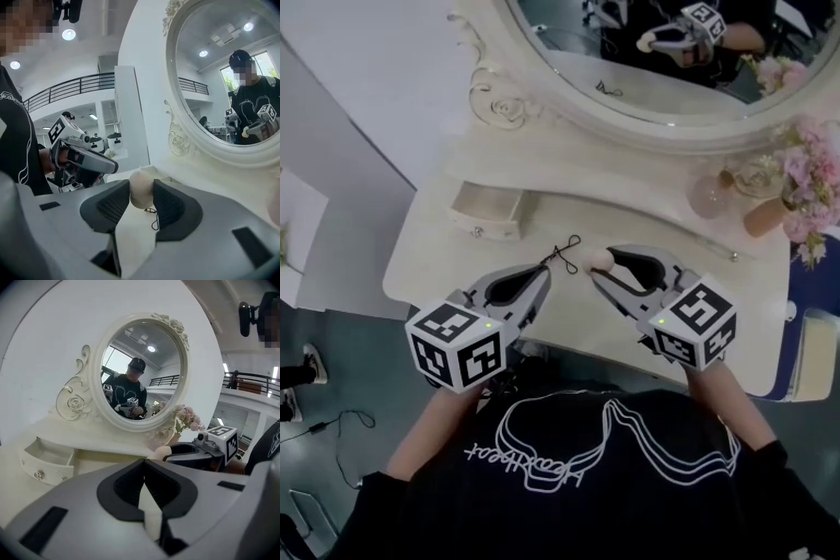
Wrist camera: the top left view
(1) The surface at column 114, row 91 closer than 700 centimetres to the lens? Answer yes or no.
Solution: Yes
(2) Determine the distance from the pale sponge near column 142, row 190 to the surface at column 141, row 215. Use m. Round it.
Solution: 0.22 metres
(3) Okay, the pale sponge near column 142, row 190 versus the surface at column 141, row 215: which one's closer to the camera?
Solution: The pale sponge near column 142, row 190
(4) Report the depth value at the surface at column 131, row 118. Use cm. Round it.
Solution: 93 centimetres
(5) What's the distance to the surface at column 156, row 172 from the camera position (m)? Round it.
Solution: 0.46 metres
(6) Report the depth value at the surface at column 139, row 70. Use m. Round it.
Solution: 0.76 metres
